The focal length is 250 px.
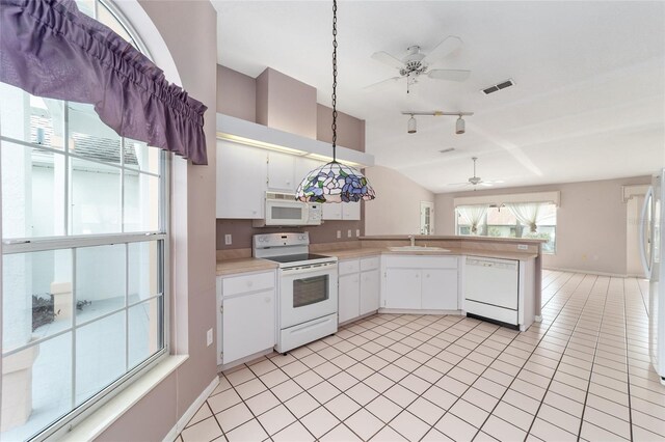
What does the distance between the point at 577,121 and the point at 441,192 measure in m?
5.19

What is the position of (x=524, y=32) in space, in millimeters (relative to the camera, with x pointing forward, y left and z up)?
(2172, -1640, 1613)

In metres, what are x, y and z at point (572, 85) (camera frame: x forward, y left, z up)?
(2.95, -2.78, 1.57)

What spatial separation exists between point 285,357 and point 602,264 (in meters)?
8.09

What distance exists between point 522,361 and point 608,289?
441 cm

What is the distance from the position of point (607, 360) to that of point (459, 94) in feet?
10.5

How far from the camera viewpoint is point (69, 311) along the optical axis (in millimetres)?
1115

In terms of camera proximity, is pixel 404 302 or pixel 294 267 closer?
pixel 294 267

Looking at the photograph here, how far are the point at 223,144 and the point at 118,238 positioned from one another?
143cm

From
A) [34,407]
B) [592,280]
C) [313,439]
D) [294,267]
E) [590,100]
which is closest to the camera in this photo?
[34,407]

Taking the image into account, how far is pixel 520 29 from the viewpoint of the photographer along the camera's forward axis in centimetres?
214

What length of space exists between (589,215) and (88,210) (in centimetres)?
930

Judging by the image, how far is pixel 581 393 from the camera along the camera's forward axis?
192 cm

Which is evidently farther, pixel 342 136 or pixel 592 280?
pixel 592 280

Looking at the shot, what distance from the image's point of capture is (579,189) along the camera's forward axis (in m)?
6.60

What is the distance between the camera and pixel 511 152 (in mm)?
5207

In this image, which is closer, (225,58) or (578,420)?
(578,420)

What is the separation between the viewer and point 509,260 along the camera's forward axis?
10.2 feet

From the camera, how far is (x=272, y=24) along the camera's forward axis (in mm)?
2166

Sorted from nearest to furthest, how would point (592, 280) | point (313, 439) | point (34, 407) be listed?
point (34, 407) < point (313, 439) < point (592, 280)

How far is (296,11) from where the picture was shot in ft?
6.66

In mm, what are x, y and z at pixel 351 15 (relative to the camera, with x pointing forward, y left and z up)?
(2037, -154, 1654)

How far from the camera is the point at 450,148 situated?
532 centimetres
